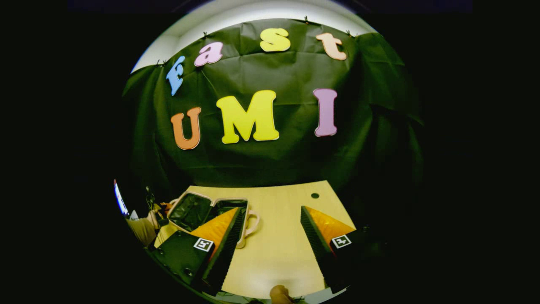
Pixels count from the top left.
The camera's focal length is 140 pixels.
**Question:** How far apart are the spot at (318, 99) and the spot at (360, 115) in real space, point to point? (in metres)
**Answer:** 0.339m.

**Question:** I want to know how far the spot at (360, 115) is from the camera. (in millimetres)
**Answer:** 722mm.

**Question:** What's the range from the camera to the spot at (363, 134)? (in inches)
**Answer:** 30.1in.

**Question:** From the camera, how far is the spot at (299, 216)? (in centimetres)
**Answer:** 66.6cm.

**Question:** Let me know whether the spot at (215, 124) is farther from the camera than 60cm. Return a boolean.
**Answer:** True

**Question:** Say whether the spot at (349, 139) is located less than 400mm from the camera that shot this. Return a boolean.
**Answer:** False

